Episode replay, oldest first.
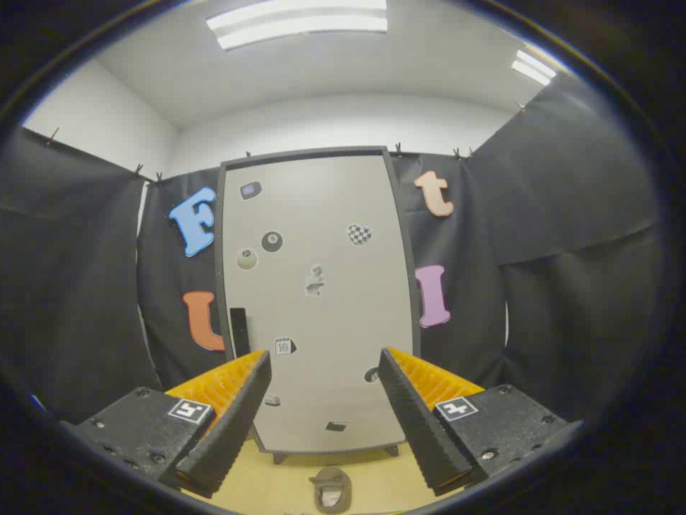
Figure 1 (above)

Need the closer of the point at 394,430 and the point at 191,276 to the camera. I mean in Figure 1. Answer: point at 394,430
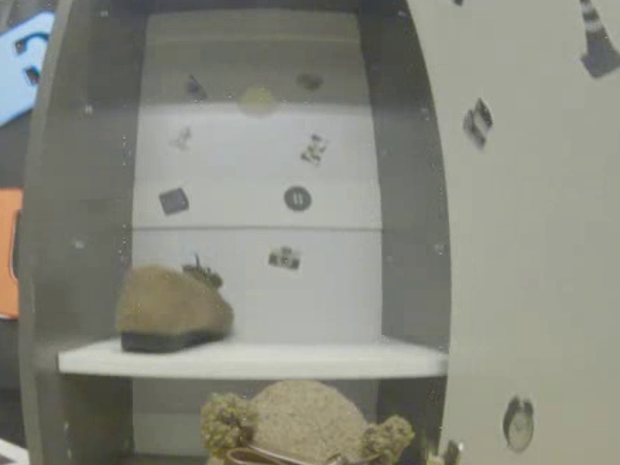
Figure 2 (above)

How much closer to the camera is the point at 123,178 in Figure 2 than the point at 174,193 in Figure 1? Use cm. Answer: 36.2
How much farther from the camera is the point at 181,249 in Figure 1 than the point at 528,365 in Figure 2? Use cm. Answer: 66.1
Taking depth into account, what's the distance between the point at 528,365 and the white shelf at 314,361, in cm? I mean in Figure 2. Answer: 19.9
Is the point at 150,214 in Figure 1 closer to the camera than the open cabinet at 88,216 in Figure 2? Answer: No
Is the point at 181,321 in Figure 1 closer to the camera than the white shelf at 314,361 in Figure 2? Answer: No
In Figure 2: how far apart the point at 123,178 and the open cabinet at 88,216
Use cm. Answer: 13.7
